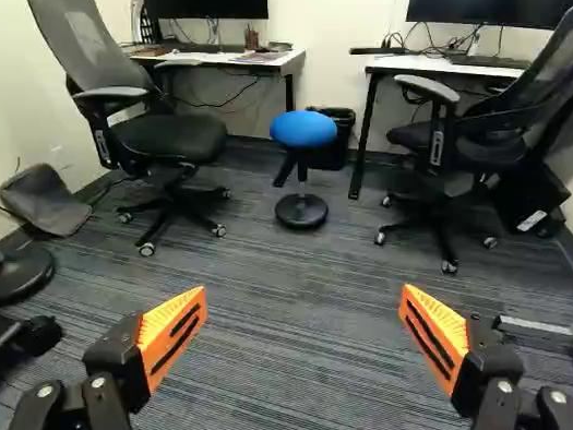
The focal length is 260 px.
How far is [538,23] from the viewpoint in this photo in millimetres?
1319

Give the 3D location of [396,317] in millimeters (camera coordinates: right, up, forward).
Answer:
(469, -436, 1058)

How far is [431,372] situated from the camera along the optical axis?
87.5 centimetres

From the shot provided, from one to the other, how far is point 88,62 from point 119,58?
0.193m

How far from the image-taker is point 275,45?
1903 mm

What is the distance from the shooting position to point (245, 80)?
84.77 inches

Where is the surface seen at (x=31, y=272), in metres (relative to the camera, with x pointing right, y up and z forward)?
(-1.184, -0.267, 1.206)

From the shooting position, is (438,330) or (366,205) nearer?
(438,330)

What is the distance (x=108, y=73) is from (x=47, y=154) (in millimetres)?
788

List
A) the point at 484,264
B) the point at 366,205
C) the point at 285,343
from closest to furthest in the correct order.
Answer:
the point at 285,343, the point at 484,264, the point at 366,205

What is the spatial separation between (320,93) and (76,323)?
2028 millimetres

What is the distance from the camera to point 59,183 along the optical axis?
1527mm

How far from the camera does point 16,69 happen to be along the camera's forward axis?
1.379 metres

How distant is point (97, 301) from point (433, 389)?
141.5 cm

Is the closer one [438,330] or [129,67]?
[438,330]

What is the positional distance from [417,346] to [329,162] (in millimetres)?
1463

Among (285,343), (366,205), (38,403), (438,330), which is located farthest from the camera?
(366,205)

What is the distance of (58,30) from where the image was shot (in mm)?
1015

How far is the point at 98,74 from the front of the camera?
3.710ft

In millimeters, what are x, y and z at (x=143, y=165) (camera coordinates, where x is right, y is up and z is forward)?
(-638, 218, 1199)

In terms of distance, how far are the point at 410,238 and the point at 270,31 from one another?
5.522ft

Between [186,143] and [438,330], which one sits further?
[186,143]

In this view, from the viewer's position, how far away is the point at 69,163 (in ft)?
5.616
